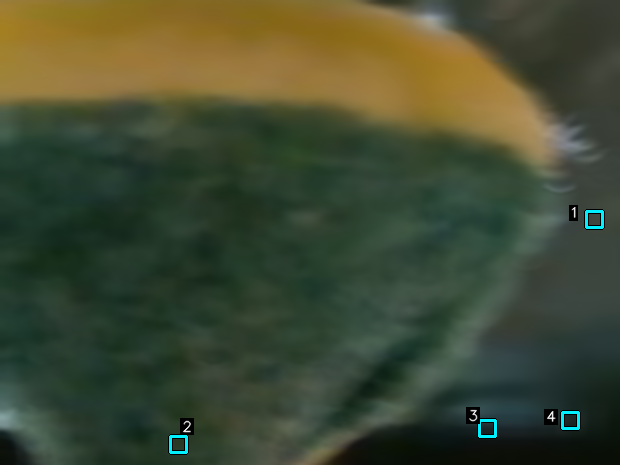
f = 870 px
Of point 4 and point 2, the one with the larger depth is point 4.
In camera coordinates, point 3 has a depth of 20.0cm.
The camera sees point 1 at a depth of 16.9cm.
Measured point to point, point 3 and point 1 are 5.6cm apart.
